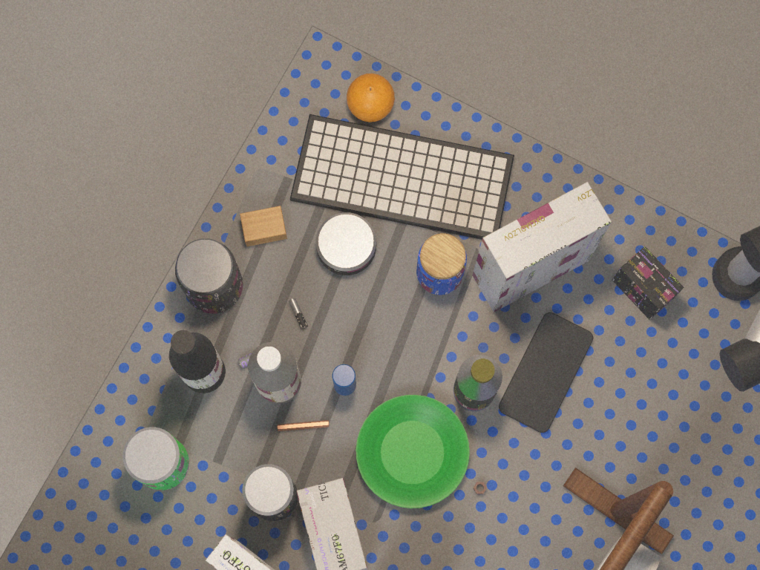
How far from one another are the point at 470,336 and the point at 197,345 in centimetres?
41.3

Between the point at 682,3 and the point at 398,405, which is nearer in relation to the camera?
the point at 398,405

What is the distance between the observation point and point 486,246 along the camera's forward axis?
188.3 cm

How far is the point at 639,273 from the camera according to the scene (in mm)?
2009

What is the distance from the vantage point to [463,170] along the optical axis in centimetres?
210.1

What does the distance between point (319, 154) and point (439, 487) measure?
50.2cm

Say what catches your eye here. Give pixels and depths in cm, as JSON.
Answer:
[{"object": "plate", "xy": [413, 451], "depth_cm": 202.6}, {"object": "can", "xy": [270, 492], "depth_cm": 189.6}]

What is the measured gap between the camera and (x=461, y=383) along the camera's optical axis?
6.308 ft

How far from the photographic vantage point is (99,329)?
9.927ft

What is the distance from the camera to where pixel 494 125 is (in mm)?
2134

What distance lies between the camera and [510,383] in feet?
6.704

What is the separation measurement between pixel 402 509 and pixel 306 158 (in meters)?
0.514

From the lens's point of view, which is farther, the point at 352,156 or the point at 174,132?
the point at 174,132

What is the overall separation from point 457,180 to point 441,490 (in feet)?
1.444

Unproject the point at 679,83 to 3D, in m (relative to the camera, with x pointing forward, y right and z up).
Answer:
(3.145, 0.640, 0.430)

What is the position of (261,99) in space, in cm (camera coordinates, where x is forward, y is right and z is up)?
(313.6, -25.2, 39.6)

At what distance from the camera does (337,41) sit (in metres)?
2.162

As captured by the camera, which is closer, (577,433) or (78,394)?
(577,433)
